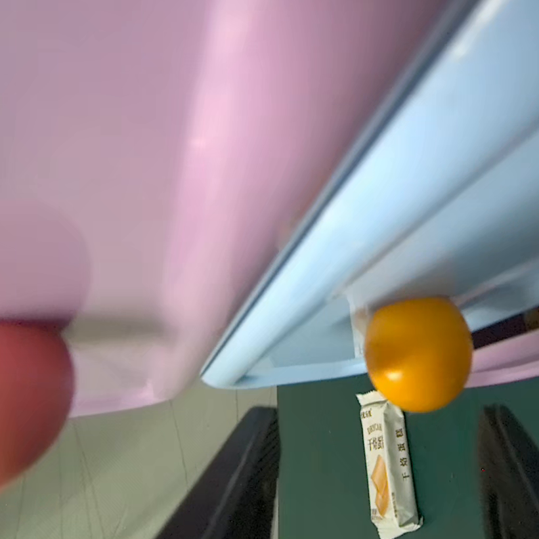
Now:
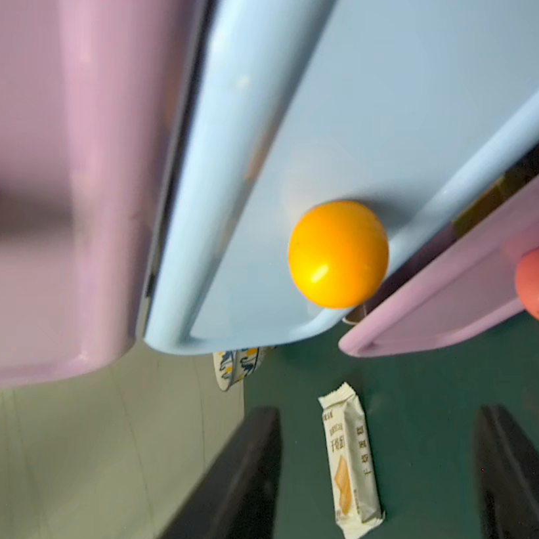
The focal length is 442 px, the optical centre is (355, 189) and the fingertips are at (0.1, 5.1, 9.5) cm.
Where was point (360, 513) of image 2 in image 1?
[397, 517]
